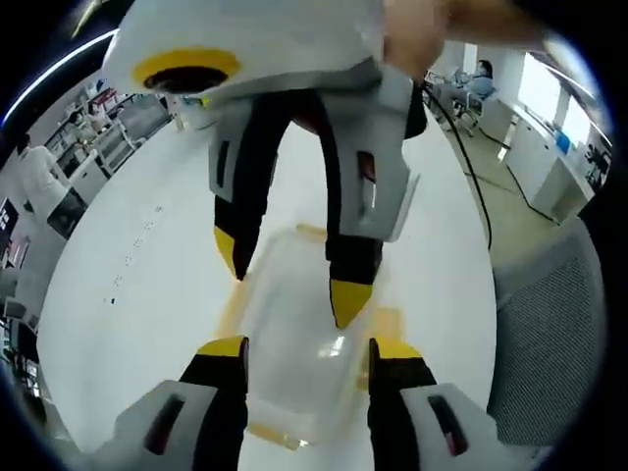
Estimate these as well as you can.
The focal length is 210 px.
For the log: distance between the spot at x=386, y=288 and the yellow latch at x=389, y=320?
Answer:
I get 38 mm.
In this image, is the yellow latch at x=389, y=320 over 310 mm away from the camera? Return a boolean.
Answer:
false
Distance of the spot at x=386, y=288 from the lens?
Answer:
The depth is 226 mm.
How do the spot at x=368, y=232 and the spot at x=416, y=244 compare, which is closer to the camera?
Answer:
The spot at x=368, y=232 is in front.
